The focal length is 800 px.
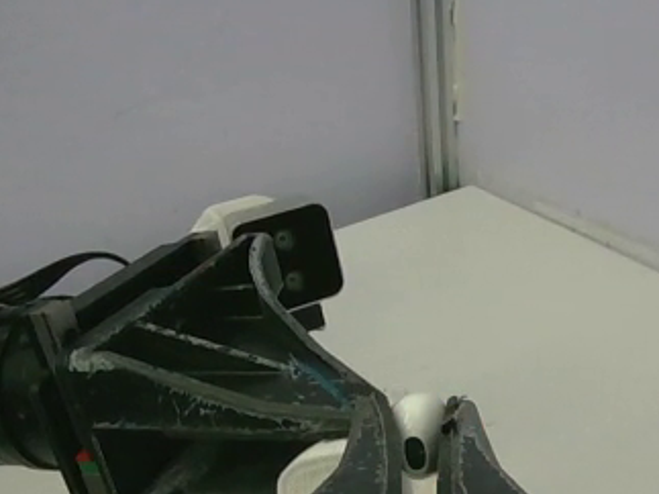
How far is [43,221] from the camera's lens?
71.2cm

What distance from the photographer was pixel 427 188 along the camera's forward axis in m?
0.89

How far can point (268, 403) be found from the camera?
0.19 m

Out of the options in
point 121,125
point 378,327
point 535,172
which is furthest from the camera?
point 535,172

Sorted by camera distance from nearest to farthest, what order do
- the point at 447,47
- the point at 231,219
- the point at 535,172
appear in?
the point at 231,219 < the point at 535,172 < the point at 447,47

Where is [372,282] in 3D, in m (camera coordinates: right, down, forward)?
(0.038, 0.031, 0.690)

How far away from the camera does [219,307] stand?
0.831 ft

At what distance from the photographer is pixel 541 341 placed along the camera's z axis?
576 mm

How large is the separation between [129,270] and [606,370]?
38.3 centimetres

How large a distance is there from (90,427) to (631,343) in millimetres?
451

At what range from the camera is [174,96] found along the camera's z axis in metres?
0.73

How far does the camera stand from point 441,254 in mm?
722

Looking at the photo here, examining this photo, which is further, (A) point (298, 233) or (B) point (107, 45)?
(B) point (107, 45)

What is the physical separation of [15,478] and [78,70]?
333 mm

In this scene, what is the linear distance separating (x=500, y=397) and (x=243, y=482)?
34.7 centimetres

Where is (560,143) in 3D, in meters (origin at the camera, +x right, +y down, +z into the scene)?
(0.211, -0.095, 0.719)

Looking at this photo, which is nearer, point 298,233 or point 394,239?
point 298,233

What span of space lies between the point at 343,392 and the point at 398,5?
0.67 m

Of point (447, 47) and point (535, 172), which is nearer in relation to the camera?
point (535, 172)

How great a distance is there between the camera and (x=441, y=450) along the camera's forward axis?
0.11 m

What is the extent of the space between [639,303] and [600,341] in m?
0.07

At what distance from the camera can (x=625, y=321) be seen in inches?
23.11

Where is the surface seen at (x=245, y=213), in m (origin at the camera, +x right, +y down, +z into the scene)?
(-0.031, -0.012, 0.318)
